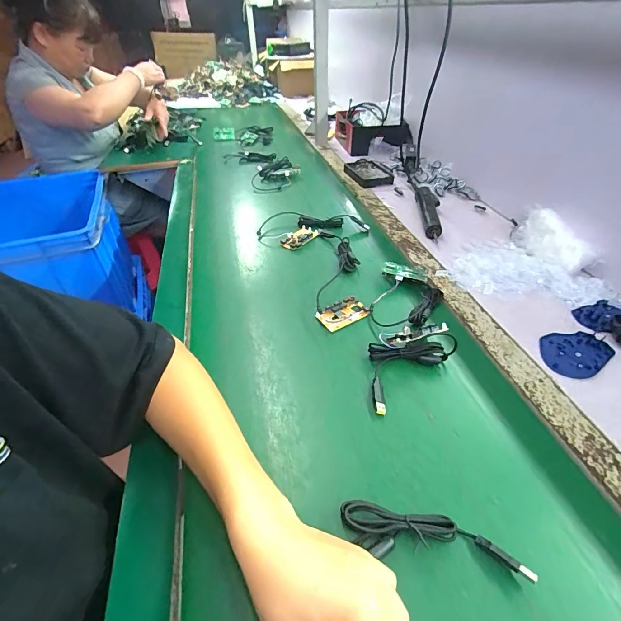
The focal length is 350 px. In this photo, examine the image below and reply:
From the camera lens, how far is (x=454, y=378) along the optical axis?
451mm

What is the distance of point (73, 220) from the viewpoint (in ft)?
4.223

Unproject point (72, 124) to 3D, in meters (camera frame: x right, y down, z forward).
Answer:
(-0.740, -0.577, 1.070)

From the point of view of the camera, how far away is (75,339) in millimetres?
278

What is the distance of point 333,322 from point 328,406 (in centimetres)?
13.5

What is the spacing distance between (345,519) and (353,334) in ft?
0.841

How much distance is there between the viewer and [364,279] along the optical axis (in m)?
0.633

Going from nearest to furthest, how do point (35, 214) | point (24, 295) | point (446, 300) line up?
1. point (24, 295)
2. point (446, 300)
3. point (35, 214)

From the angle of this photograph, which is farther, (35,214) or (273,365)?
(35,214)

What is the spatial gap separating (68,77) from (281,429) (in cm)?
150.6

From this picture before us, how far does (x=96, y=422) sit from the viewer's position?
30.9cm

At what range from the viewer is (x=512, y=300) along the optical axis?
0.580m

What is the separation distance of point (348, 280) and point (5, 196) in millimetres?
1324

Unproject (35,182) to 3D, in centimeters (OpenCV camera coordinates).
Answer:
(-98.6, -46.0, 124.0)

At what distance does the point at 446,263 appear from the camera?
2.188 ft

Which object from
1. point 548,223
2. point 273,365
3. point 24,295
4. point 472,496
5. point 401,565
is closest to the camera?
point 24,295

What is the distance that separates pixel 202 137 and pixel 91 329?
1406mm

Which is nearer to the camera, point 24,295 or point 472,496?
point 24,295

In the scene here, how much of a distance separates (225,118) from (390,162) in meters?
1.415

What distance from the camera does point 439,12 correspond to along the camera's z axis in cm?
101.5

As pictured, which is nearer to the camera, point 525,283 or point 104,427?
point 104,427

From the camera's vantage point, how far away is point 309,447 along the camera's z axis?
15.24 inches

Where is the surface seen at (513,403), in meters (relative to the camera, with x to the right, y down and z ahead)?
(0.250, 0.114, 0.425)
